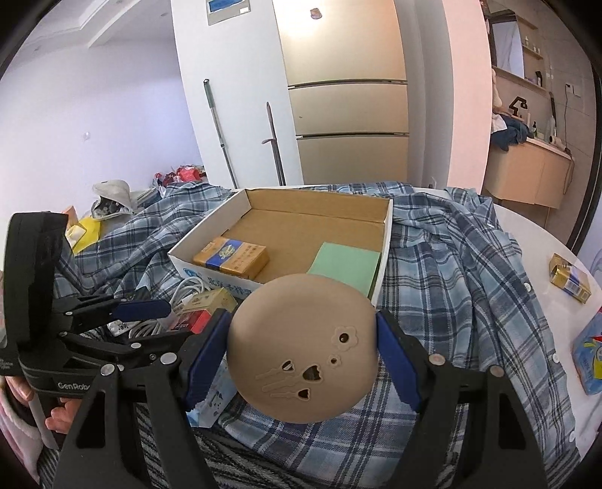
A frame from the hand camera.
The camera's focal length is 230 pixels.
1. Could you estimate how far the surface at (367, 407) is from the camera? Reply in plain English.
About 13.9 cm.
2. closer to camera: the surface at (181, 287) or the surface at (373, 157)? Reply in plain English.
the surface at (181, 287)
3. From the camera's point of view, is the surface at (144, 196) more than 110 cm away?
Nope
